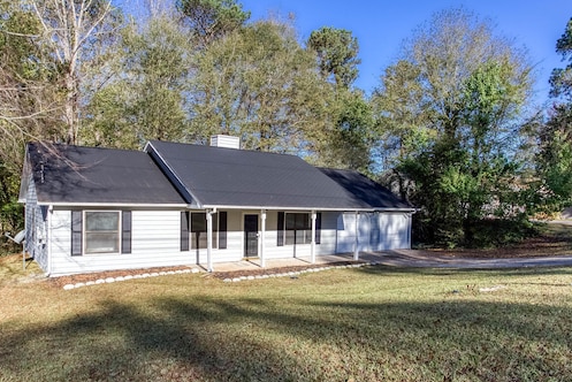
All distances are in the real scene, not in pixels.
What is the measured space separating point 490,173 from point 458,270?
24.5 ft

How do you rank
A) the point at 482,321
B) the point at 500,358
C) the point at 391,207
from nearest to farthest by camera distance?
the point at 500,358, the point at 482,321, the point at 391,207

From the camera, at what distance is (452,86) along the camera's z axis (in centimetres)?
2004

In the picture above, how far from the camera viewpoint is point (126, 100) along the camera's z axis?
18933 millimetres

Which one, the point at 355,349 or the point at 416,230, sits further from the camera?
the point at 416,230

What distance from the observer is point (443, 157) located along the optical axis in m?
17.7

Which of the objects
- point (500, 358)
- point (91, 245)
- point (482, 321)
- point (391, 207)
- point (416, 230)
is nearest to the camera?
point (500, 358)

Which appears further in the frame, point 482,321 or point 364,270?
point 364,270

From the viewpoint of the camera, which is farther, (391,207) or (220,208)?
(391,207)

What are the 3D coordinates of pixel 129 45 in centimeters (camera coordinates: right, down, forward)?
(-755, -702, 1871)

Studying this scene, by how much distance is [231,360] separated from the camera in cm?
433

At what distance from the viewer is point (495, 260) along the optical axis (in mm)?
13342

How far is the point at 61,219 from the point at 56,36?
36.5ft

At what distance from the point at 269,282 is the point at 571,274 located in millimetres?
6717

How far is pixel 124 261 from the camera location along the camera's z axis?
11.0 m

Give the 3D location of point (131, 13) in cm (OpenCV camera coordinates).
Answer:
(-770, -888, 1934)

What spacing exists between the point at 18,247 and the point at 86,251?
7.75 meters

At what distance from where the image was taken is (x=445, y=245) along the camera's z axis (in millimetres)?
18183

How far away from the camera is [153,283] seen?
32.0ft

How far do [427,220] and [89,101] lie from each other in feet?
54.5

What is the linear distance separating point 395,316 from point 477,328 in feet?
3.78

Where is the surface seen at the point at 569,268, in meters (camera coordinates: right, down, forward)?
(6.69, 1.83, 9.53)

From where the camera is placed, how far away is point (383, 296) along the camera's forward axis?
25.1 ft
